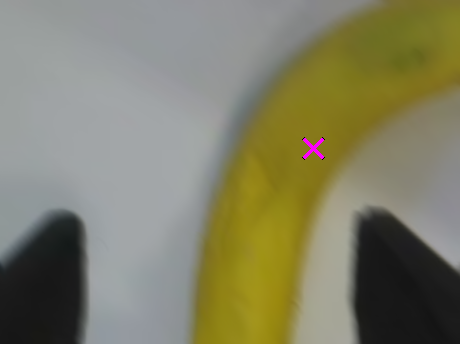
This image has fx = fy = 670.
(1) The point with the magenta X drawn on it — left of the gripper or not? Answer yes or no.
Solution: No.
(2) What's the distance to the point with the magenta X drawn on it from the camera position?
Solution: 208 mm.
